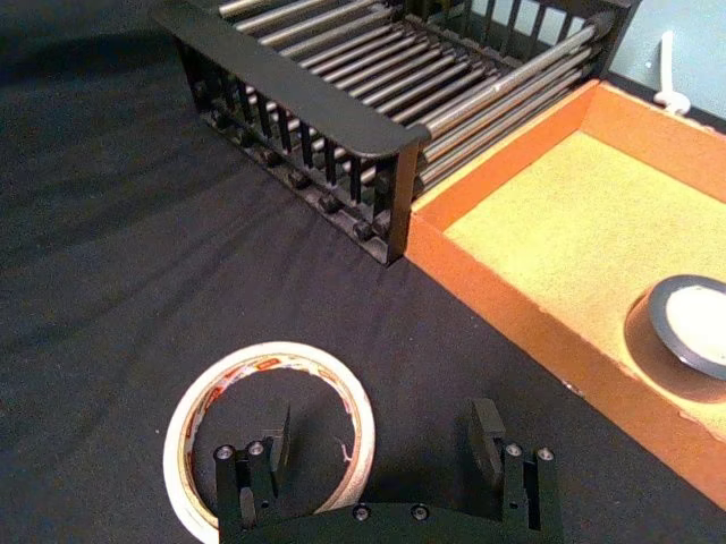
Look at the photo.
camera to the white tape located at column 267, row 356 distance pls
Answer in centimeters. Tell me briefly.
Roughly 22.2 centimetres.
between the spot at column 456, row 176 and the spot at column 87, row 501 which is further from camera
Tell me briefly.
The spot at column 456, row 176, by depth.
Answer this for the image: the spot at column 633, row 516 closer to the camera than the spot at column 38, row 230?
Yes.
